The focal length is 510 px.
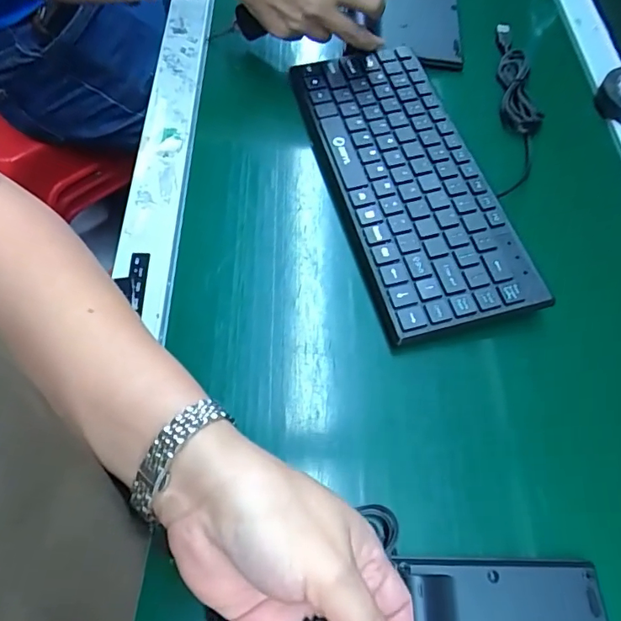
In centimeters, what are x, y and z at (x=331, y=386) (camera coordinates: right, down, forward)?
(1.4, 5.2, 34.8)

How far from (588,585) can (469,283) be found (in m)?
0.199

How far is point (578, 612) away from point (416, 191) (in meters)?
0.301

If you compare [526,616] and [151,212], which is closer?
[526,616]

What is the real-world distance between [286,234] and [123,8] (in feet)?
1.407

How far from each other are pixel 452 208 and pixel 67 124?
529mm

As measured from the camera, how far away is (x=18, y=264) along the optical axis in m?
0.259

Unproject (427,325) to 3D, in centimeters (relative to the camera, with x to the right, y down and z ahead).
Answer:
(8.2, 1.0, 35.9)

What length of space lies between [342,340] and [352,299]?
1.53 inches

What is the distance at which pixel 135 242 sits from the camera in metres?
0.384

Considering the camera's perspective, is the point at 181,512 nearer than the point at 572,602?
Yes

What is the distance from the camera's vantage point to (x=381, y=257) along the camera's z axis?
1.270ft

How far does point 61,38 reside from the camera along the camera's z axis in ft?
1.940

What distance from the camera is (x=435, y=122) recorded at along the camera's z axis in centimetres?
44.9

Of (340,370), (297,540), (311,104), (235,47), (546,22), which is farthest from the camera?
(546,22)

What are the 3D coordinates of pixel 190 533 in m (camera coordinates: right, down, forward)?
(-0.052, 0.096, 0.219)

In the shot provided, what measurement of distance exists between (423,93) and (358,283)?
201 millimetres

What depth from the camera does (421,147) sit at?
0.437 meters

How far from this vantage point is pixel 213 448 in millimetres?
223

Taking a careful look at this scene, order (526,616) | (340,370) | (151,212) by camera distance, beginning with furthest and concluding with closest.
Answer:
(151,212)
(340,370)
(526,616)

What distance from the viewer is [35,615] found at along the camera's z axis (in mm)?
168

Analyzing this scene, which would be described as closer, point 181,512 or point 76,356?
point 181,512

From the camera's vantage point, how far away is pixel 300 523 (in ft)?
0.688
